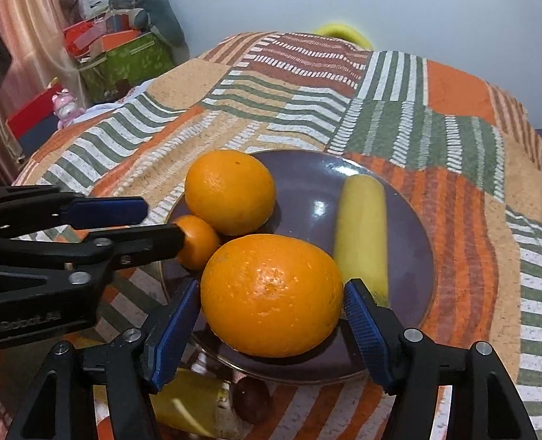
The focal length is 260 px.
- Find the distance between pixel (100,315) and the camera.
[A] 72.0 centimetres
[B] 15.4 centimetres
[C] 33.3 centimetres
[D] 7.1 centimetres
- [B] 15.4 centimetres
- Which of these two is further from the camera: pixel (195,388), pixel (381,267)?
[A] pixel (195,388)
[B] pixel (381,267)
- [B] pixel (381,267)
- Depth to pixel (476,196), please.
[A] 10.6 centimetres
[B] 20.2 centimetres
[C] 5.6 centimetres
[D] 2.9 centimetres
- [B] 20.2 centimetres
